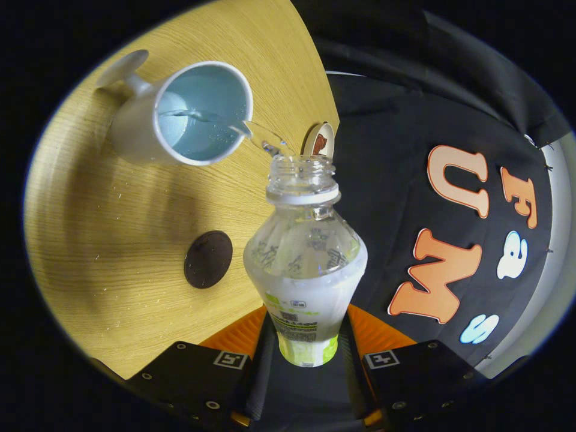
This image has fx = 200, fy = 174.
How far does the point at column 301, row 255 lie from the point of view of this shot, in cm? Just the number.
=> 7.8
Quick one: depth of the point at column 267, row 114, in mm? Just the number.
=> 284
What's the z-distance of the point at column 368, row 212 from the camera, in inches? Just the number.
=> 23.6
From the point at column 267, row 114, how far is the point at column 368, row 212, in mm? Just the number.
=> 469
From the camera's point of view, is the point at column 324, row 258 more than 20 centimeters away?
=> no
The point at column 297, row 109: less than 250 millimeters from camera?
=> no
